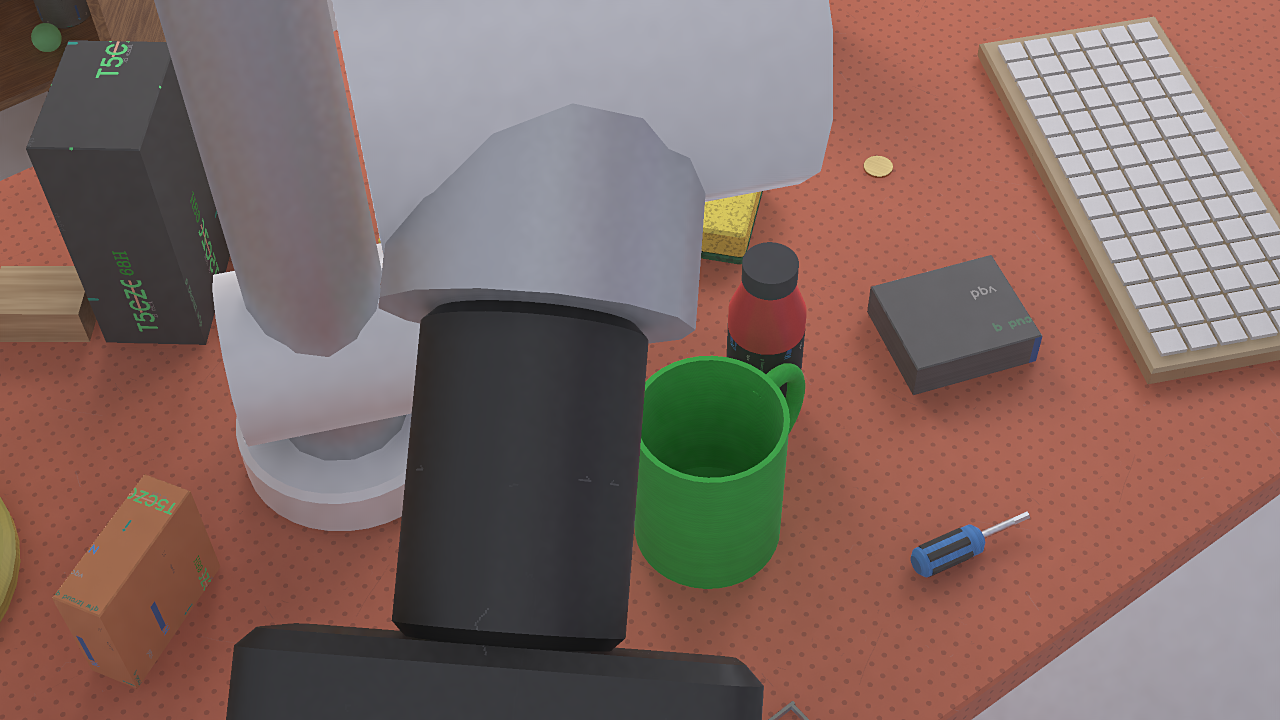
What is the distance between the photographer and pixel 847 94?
115.3 cm

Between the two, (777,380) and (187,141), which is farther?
(187,141)

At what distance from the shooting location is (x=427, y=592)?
13.88 inches

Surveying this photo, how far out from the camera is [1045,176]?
1088mm

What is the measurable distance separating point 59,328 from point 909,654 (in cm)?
54.0

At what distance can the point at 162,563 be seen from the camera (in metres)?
0.858

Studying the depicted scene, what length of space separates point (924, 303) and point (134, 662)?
0.490 meters

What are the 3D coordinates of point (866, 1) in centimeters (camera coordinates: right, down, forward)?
(16.5, -26.0, 121.5)

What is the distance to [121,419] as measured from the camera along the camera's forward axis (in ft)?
3.235

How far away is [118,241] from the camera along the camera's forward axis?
95.0 cm

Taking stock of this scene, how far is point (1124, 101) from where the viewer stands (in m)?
1.119

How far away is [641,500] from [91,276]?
0.356 metres

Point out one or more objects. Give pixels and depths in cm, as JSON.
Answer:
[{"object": "box", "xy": [130, 192], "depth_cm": 91.8}]

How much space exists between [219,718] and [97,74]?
36.1 cm

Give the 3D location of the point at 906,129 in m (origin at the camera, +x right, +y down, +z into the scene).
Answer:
(0.180, -0.156, 1.130)

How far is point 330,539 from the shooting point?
931 millimetres

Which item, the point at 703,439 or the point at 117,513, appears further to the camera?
the point at 703,439

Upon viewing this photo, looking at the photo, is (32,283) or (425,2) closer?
(425,2)
